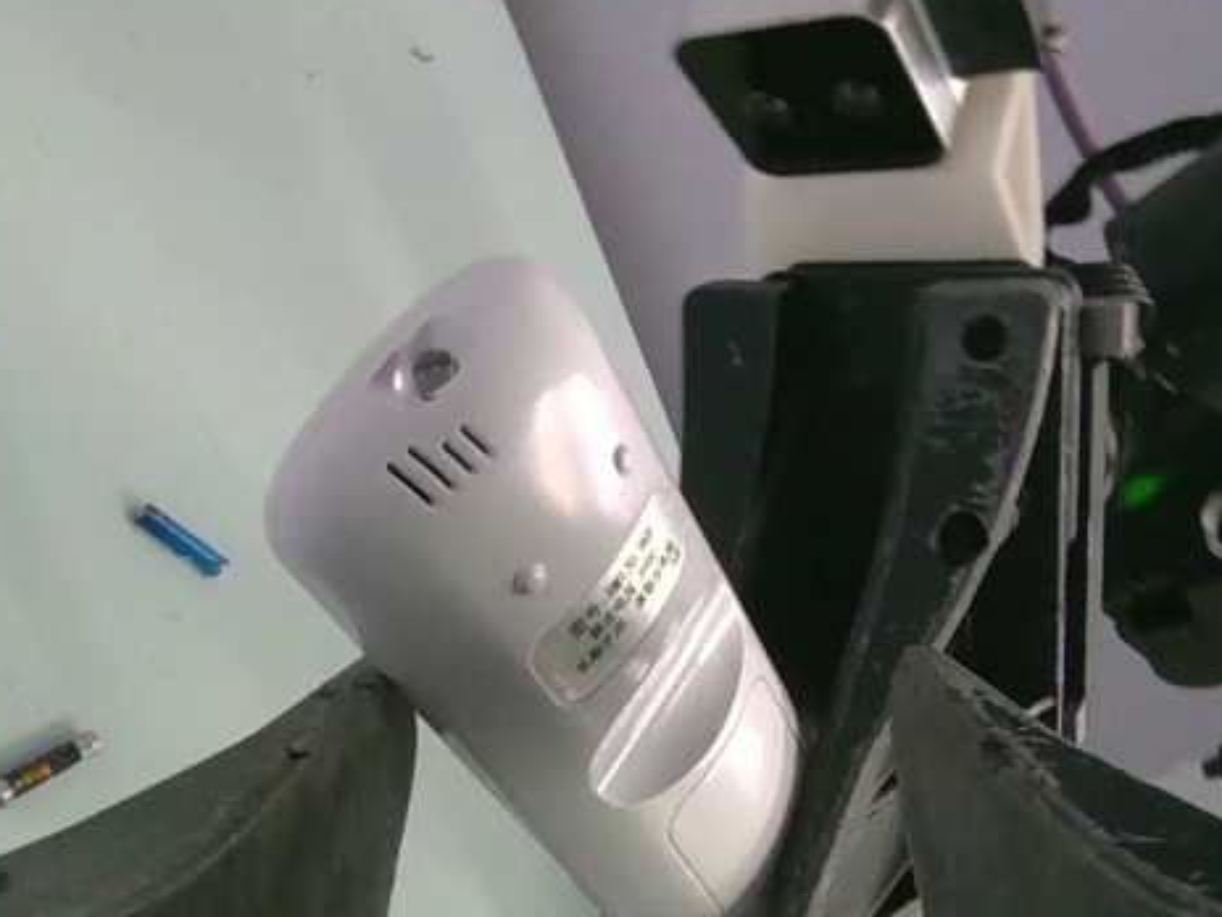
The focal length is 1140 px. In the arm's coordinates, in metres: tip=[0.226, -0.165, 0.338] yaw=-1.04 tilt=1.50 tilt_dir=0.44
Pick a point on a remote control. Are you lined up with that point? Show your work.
Remote control: pixel (559, 596)
Going straight down, the gripper lands at: (657, 663)
Error right in the image ≈ -0.025 m
Error up in the image ≈ -0.003 m
Image right, in the arm's axes = (cos(yaw), sin(yaw)) = (cos(-1.04), sin(-1.04)) = (0.506, -0.862)
Image up, in the arm's axes = (-sin(yaw), cos(yaw)) = (0.862, 0.506)
Move = error right × image right + error up × image up = -0.025 × (0.506, -0.862) + (-0.003) × (0.862, 0.506) = (-0.015, 0.020) m
New position = tip + move = (0.226, -0.165) + (-0.015, 0.020) = (0.211, -0.145) m
Length of the move = √((-0.015)² + 0.020²) = 0.025 m
Lined up (within 0.02 m)? 0.025 ≥ 0.02, so no
